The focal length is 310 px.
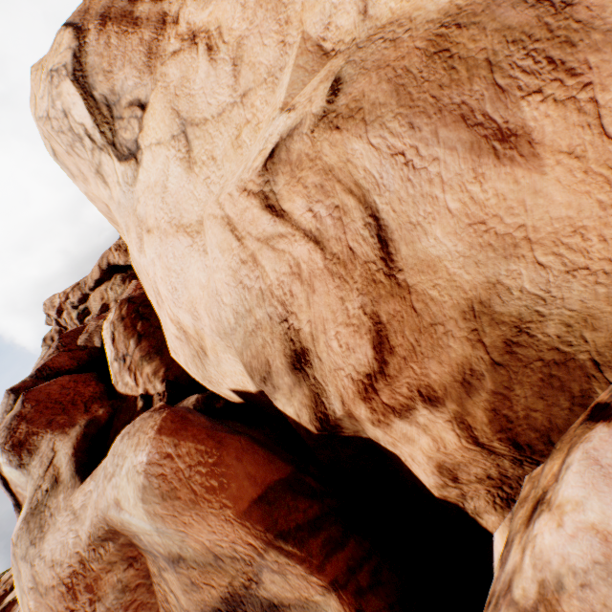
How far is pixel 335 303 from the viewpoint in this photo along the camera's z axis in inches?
132

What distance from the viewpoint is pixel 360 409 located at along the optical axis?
3.36 metres

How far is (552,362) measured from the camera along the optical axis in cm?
270

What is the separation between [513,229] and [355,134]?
5.44 feet

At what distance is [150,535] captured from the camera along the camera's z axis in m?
4.02

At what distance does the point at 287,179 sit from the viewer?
3393mm

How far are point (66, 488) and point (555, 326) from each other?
8194 mm

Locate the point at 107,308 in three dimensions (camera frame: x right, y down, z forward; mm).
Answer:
(-19767, 238, 30484)

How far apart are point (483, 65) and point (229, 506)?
5.04 m

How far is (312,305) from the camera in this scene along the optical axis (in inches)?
138

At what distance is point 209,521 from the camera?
140 inches

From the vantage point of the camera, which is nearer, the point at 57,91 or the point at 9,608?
the point at 57,91

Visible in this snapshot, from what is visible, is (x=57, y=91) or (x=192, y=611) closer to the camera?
(x=192, y=611)

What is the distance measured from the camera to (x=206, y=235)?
498cm

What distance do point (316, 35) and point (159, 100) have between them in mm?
3238

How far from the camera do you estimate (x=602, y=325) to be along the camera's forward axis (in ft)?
8.22

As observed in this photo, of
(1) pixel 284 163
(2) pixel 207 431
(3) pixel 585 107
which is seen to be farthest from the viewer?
(2) pixel 207 431

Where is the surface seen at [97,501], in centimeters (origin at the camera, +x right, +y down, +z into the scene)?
(-320, 300, 469)

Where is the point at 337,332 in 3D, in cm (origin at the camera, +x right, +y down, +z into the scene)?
(34, 29, 337)

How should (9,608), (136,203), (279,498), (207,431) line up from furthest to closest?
(9,608) > (136,203) > (207,431) > (279,498)

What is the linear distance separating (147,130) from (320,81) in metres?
4.11

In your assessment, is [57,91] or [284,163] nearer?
[284,163]

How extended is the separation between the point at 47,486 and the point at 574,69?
9845mm
